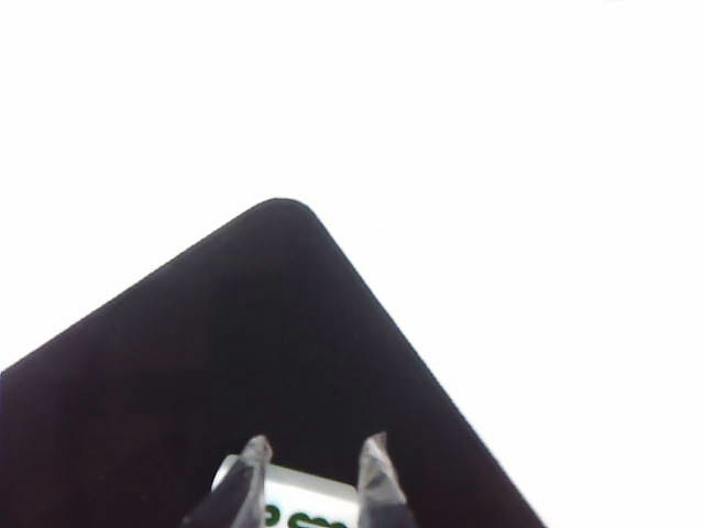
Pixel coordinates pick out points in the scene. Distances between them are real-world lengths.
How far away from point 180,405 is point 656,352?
0.171 metres

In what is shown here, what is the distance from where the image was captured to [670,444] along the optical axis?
0.602 feet

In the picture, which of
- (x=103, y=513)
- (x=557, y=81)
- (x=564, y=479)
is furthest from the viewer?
(x=557, y=81)

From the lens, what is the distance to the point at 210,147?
0.584ft

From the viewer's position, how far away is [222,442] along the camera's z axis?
0.534ft

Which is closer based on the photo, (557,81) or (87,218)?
(87,218)

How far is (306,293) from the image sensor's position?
17.3cm

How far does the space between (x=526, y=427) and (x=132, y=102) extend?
0.180 metres

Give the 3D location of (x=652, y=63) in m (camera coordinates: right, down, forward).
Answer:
(0.119, -0.083, 0.205)

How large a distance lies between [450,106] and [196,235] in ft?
0.348

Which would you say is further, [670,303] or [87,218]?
[670,303]

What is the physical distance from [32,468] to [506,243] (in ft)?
0.572

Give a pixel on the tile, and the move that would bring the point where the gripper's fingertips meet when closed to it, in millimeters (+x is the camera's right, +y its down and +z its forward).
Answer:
(308,495), offset (-6, 28, 48)

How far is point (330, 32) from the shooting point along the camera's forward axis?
0.623ft

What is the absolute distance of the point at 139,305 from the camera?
6.51 inches

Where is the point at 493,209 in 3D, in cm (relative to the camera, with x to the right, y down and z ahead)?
(5.0, -2.1, 18.8)

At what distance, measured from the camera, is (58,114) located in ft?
0.569

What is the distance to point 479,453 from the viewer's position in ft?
0.567
